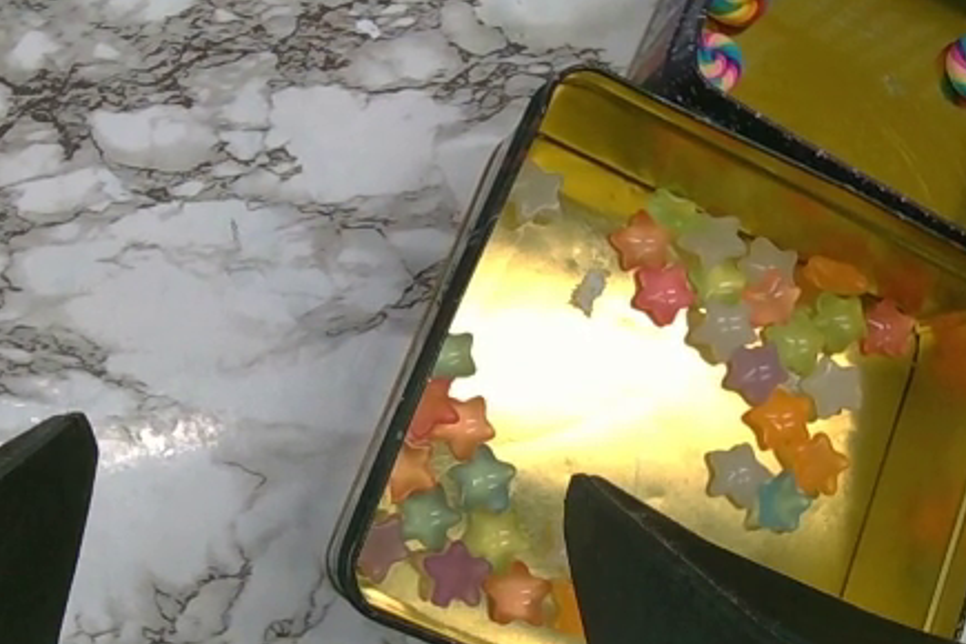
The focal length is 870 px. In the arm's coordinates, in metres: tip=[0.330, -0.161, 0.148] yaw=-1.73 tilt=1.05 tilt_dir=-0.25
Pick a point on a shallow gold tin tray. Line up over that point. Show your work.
Shallow gold tin tray: at (605, 396)
Spot straight below the gripper: (274, 518)
Offset right in the image ≈ 0.109 m
Offset up in the image ≈ 0.040 m
Image right, in the arm's axes = (cos(yaw), sin(yaw)) = (cos(-1.73), sin(-1.73)) = (-0.159, -0.987)
Image up, in the arm's axes = (-sin(yaw), cos(yaw)) = (0.987, -0.159)
Move = offset right × image right + offset up × image up = 0.109 × (-0.159, -0.987) + 0.040 × (0.987, -0.159) = (0.022, -0.114) m
Target = tip + move = (0.330, -0.161) + (0.022, -0.114) = (0.352, -0.275) m
Length of the move = √(0.022² + (-0.114)²) = 0.116 m
Lined up before the move (within 0.02 m)? 0.116 ≥ 0.02, so no
